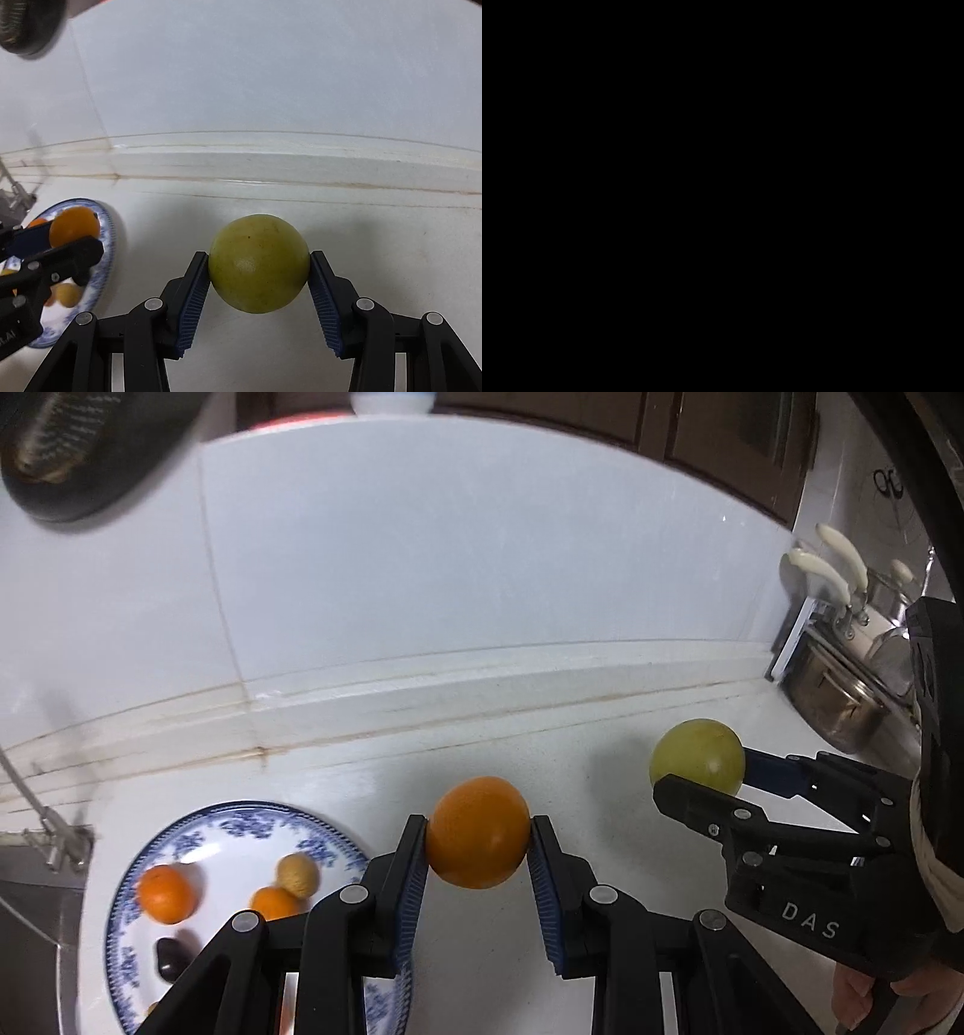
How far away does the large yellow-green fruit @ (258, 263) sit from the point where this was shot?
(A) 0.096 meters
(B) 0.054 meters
(A) 0.096 meters
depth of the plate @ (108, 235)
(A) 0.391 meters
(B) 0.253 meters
(B) 0.253 meters
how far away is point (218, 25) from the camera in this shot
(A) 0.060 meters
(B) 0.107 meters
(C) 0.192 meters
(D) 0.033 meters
(C) 0.192 meters
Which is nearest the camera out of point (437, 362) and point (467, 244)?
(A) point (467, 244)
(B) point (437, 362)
(B) point (437, 362)
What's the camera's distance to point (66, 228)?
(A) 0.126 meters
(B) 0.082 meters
(A) 0.126 meters
